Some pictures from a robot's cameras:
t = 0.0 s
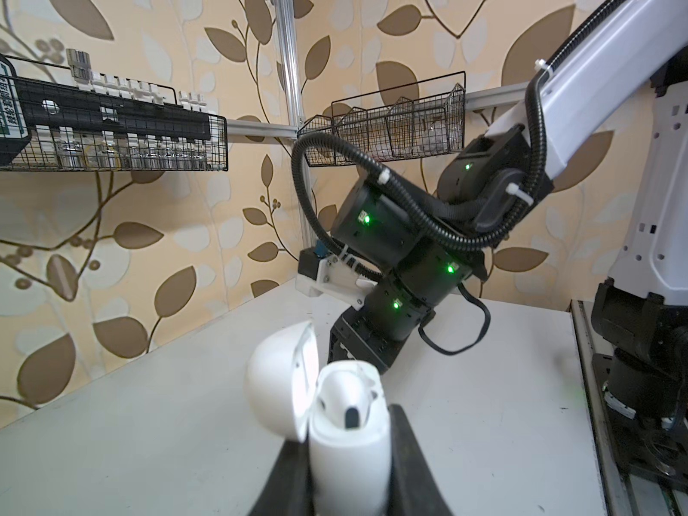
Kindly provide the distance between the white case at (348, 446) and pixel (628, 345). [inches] 15.4 in
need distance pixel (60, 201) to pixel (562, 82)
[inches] 27.0 in
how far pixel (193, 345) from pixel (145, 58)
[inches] 20.7 in
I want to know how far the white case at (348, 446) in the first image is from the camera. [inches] 2.6 in
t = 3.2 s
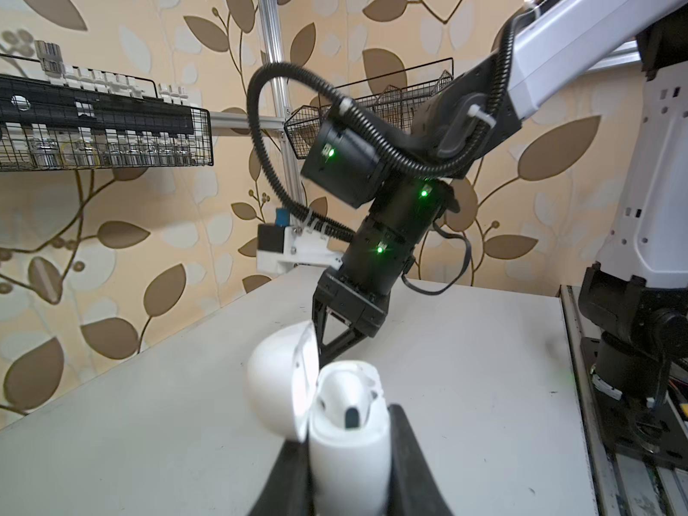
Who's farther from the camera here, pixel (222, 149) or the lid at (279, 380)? Pixel (222, 149)
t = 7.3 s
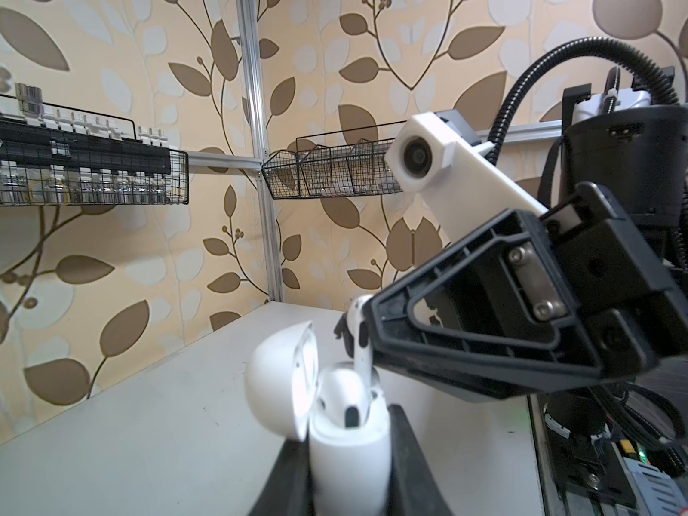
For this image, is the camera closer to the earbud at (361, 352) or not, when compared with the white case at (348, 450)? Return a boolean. False
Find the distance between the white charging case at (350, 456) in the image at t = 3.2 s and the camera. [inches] 2.6 in
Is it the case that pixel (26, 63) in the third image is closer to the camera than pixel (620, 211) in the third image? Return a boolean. False
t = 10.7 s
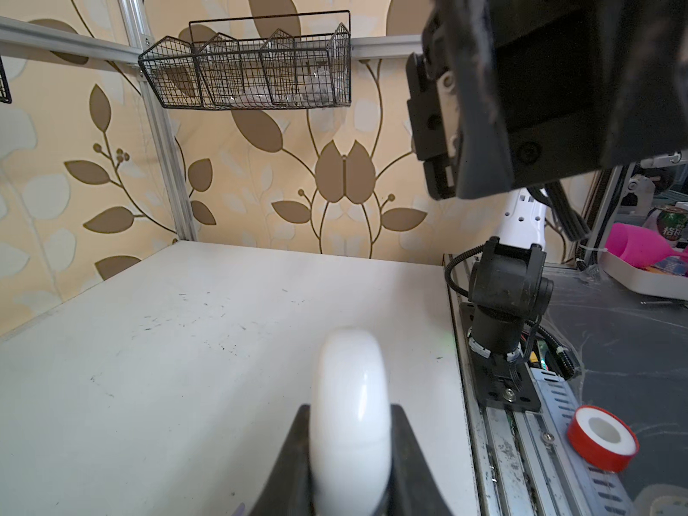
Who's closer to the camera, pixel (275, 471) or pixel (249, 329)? Pixel (275, 471)
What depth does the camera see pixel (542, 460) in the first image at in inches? 11.7 in
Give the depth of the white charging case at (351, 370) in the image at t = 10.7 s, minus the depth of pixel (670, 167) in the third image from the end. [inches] -7.0 in
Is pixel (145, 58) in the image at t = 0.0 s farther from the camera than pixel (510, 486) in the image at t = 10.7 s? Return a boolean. True
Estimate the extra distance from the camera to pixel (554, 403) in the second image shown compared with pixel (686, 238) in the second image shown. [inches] 3.2 in
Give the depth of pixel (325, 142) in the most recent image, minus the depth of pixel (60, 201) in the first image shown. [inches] 7.4 in
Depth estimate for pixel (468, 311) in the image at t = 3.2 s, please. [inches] 22.0 in
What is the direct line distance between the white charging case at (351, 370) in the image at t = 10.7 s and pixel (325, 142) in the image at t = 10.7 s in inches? 25.7 in
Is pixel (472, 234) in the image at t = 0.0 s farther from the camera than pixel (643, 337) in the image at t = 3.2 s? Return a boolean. False
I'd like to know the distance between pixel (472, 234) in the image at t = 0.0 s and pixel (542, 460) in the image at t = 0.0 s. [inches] 9.9 in
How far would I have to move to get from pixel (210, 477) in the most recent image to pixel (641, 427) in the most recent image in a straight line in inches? 17.6 in
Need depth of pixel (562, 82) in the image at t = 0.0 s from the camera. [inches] 8.9 in
